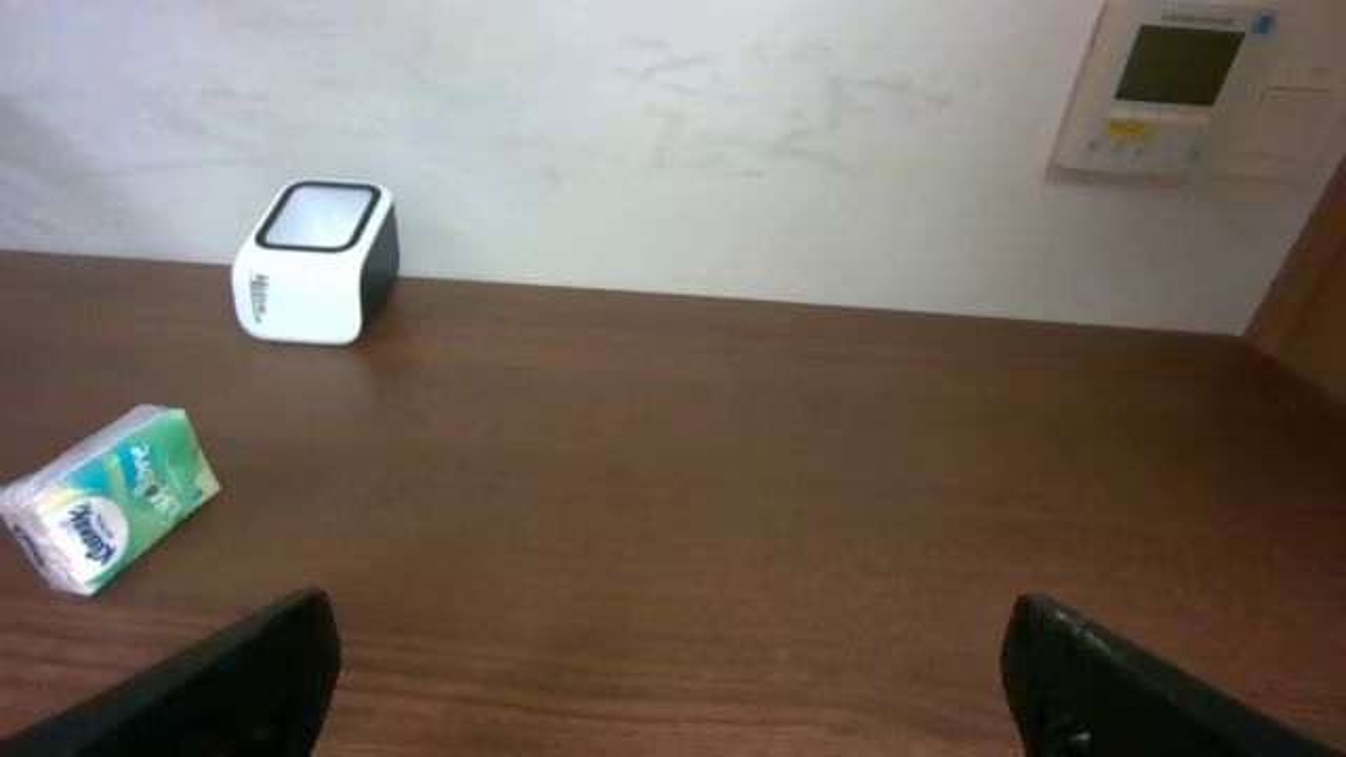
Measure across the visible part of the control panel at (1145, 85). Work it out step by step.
Real size: about 14.4 cm
Endpoints: (1079, 81), (1260, 92)
Size in the image = sqrt((1260 - 1079)^2 + (92 - 81)^2) = 181 px
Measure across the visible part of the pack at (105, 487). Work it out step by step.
Real size: about 5.6 cm
Endpoints: (79, 443), (145, 551)
Size in the image = sqrt((145 - 79)^2 + (551 - 443)^2) = 127 px
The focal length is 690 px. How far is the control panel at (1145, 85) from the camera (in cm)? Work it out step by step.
Distance = focal length * real size / size in the image = 690 * 14.4 / 181 = 54.9 cm
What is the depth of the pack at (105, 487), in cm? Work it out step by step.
Distance = focal length * real size / size in the image = 690 * 5.6 / 127 = 30.4 cm
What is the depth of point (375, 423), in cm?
41.8
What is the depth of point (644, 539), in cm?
34.9
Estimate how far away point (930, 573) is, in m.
0.34
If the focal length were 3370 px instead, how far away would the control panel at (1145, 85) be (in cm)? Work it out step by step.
Distance = focal length * real size / size in the image = 3370 * 14.4 / 181 = 268.1 cm
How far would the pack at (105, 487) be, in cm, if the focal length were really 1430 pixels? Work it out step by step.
Distance = focal length * real size / size in the image = 1430 * 5.6 / 127 = 63.1 cm
